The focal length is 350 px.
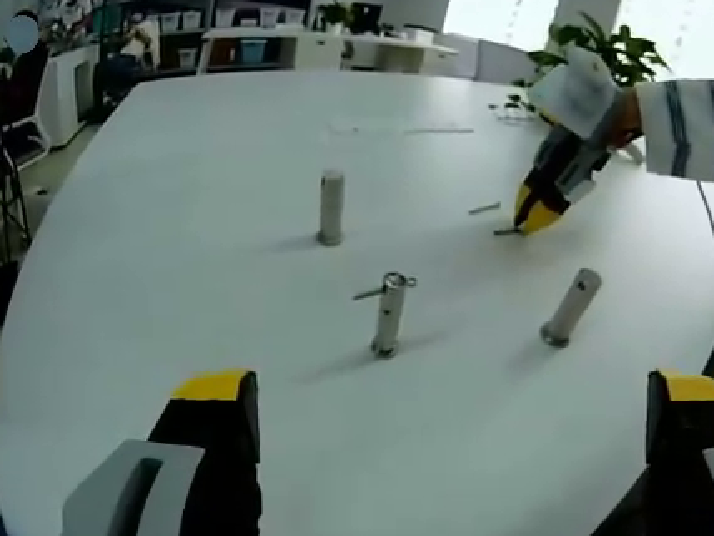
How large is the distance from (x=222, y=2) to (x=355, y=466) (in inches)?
207.67

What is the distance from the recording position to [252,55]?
400.7 cm

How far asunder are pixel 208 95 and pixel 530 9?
3.252m

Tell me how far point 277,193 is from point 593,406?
0.358 meters

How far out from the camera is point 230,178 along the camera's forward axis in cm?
39.6

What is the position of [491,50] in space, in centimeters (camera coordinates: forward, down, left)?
(141.0, -107.6, -62.1)

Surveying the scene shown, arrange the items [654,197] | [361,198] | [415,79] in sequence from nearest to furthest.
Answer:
[361,198] → [654,197] → [415,79]

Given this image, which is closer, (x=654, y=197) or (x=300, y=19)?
(x=654, y=197)

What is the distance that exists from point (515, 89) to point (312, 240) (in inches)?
54.65

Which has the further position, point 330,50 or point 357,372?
point 330,50

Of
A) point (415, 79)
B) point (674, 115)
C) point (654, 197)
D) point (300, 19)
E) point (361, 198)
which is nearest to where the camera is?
point (674, 115)

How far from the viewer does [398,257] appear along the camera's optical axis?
0.312 m

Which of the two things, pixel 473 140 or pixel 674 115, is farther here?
pixel 473 140

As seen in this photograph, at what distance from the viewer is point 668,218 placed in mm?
438

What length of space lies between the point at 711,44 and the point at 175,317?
2.836 meters

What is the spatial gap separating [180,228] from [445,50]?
3.258 meters

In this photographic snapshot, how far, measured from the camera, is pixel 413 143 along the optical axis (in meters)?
0.537

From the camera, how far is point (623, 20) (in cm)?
155.5

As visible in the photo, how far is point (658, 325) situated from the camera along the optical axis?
0.246m

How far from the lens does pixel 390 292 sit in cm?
19.2

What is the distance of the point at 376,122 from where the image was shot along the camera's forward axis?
60.5 cm

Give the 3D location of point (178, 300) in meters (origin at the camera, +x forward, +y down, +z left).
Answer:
(0.249, 0.028, 0.140)

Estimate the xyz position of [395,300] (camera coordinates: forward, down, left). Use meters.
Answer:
(0.196, 0.018, -0.021)
